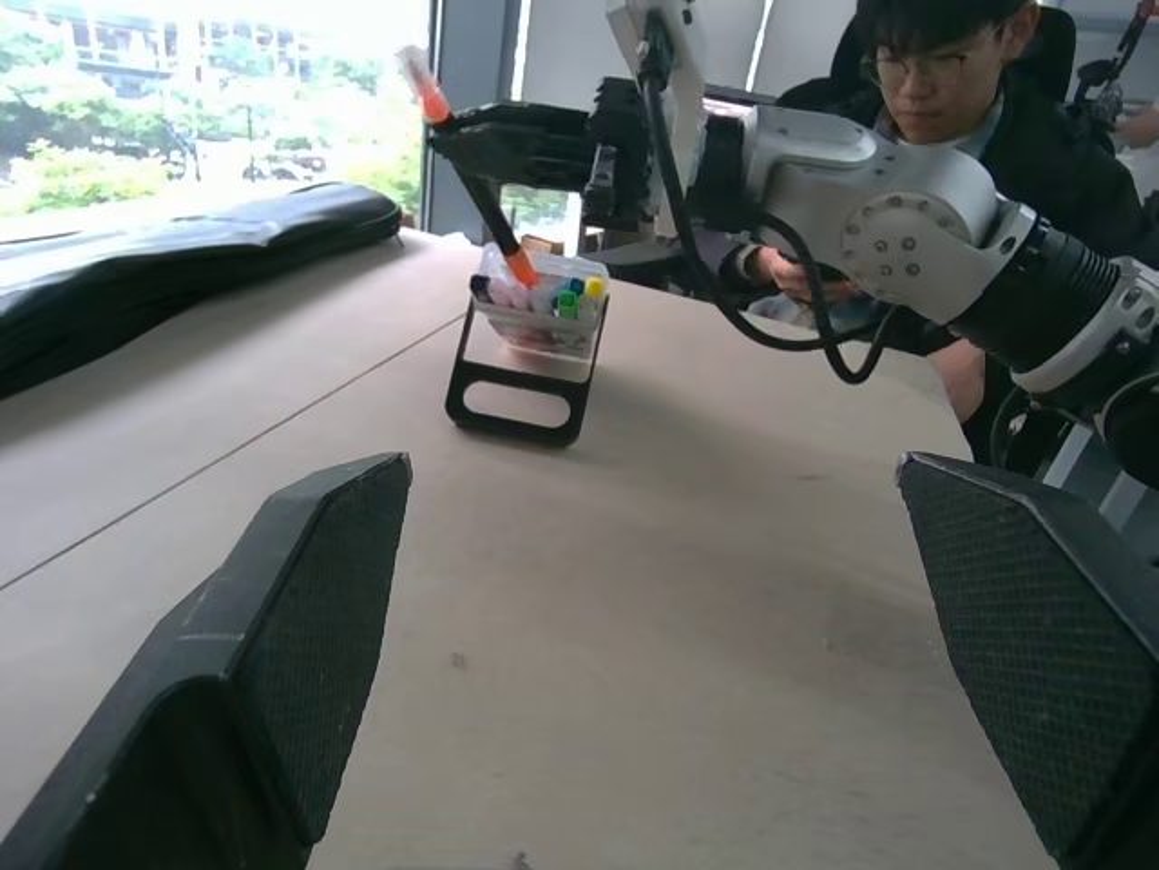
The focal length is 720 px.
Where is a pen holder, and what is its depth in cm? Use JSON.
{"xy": [533, 334], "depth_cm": 41.3}
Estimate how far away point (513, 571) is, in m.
0.277
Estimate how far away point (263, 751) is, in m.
0.060
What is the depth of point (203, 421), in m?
0.346
